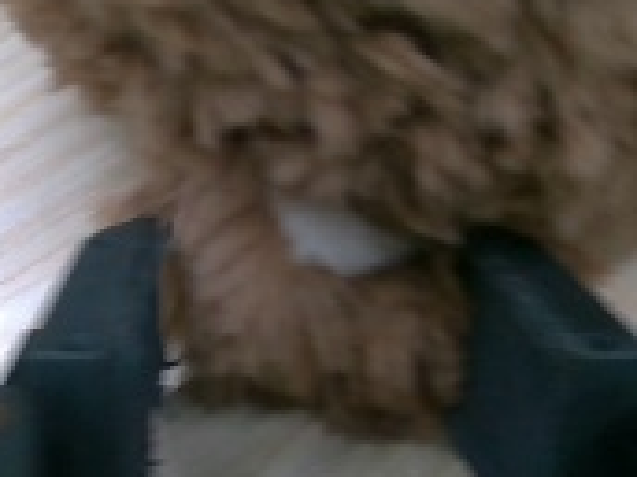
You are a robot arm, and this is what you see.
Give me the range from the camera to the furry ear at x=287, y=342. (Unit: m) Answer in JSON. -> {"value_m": 0.090}
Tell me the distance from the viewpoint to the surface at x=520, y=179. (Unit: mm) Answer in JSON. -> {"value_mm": 76}
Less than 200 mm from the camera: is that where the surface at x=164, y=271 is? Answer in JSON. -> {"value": true}
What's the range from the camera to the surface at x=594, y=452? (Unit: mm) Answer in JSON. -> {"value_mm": 71}
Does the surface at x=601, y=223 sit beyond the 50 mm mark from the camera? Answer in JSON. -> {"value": true}
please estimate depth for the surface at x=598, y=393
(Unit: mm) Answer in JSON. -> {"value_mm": 69}
